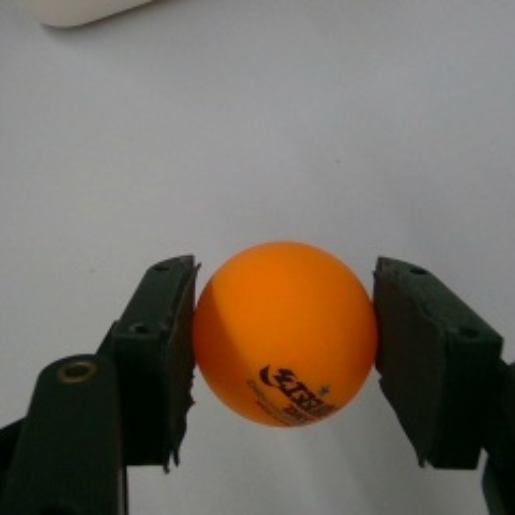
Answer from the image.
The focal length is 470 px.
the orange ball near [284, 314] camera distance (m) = 0.081
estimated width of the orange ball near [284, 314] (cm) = 3.5
